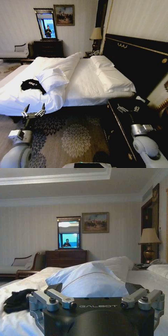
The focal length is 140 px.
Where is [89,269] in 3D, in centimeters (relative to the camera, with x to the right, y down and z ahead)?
(2.9, 9.6, 75.2)

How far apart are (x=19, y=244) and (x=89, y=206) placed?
238.4cm

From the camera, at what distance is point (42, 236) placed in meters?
4.158

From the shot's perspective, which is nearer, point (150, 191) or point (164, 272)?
point (164, 272)

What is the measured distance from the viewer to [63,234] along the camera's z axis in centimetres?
407.4

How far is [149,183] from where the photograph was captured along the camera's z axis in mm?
3144

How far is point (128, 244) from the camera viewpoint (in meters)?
3.933

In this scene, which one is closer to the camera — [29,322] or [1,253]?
[29,322]

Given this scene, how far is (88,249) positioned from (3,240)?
2642 millimetres

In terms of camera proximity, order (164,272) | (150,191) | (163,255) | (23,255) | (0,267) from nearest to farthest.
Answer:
(164,272) → (163,255) → (150,191) → (0,267) → (23,255)

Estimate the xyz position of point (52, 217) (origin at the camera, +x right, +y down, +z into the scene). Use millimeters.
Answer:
(-926, -1032, 4110)

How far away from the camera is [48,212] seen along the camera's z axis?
4.113 meters

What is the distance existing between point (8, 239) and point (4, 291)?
3.654 metres

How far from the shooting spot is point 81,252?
3601 millimetres

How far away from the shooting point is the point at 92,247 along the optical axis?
13.248 feet

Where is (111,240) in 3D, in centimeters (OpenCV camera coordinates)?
(79.2, -31.9, 397.9)

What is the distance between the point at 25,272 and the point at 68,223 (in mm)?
2162

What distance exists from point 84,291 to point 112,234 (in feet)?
11.497

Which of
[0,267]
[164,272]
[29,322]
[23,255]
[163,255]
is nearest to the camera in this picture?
[29,322]

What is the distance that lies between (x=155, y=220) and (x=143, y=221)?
0.895 metres

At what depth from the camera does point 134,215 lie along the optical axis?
3890 mm

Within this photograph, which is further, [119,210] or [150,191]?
[119,210]

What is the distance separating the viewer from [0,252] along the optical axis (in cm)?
428.7
